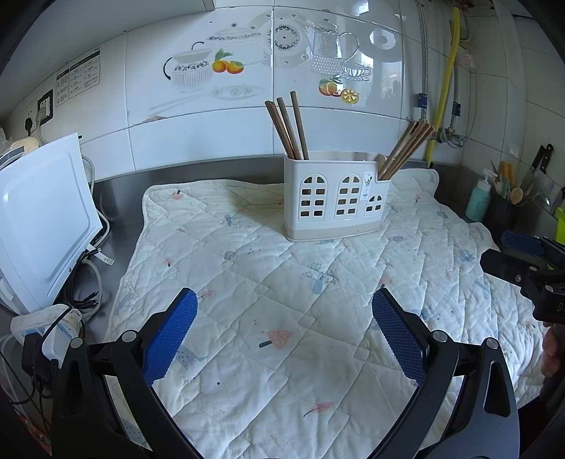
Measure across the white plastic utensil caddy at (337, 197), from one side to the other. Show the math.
Actual size ≈ 15.5 cm
Edge pixels: (337, 152), (337, 237)
Size in the image = 237 - 152 = 85 px
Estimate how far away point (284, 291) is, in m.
0.28
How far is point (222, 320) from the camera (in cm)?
23.5
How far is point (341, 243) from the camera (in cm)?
37.3
